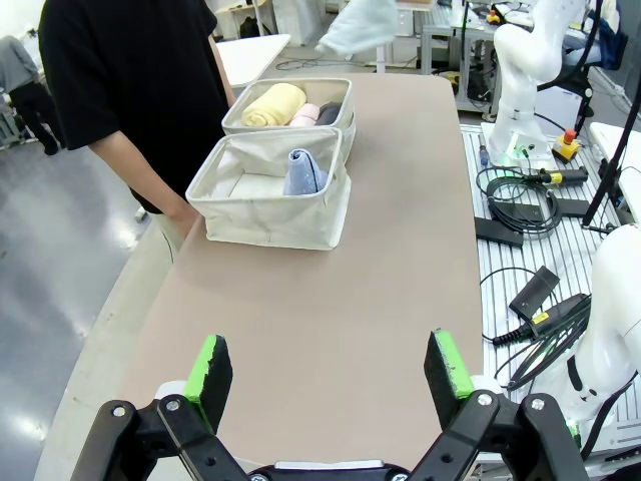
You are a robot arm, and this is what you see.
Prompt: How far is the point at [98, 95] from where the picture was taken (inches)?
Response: Maybe 23.3 inches.

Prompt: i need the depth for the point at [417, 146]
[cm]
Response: About 86.6 centimetres.

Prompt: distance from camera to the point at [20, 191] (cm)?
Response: 273.2 centimetres.

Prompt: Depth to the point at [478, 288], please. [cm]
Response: Looks like 59.7 centimetres.

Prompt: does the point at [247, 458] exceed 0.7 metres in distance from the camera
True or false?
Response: False

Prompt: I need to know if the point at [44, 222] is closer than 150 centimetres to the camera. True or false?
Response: False

